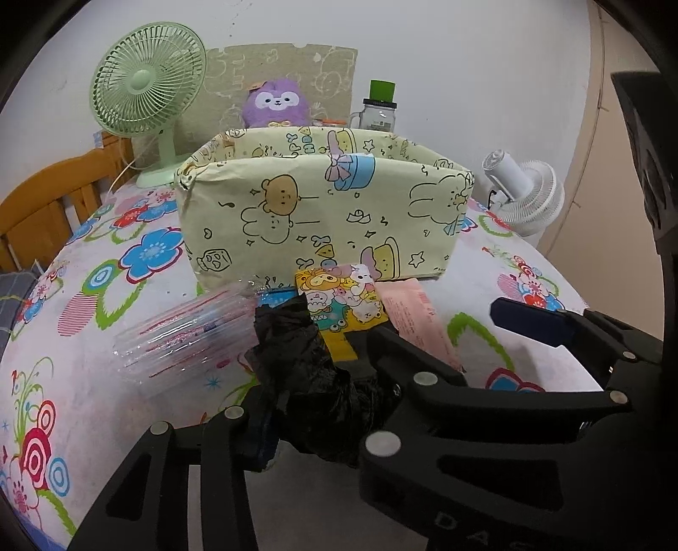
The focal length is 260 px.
<question>Camera distance of the surface at (198, 247) in cm?</question>
<answer>13.8</answer>
<question>How far into the scene is the surface at (327, 197), counting from the camera in cm?</question>
<answer>13.9</answer>
<question>How far is the surface at (303, 512) located from the surface at (350, 142) in cm?</question>
<answer>31.1</answer>
<question>Under 6cm from the camera, the surface at (388, 374)?</question>
<answer>No.</answer>
<question>Work out how far the surface at (203, 402) is from the camera's viewpoint. In cm, please.</question>
<answer>12.1</answer>
<question>Let me know the depth of the surface at (220, 145). In cm, please.</question>
<answer>19.1</answer>
<question>Distance from camera: which is greater, the surface at (303, 512) or the surface at (350, 142)?</question>
<answer>surface at (350, 142)</answer>
<question>Give an estimate of the distance between the surface at (388, 374) and the surface at (198, 247). In cm, please.</question>
<answer>12.9</answer>
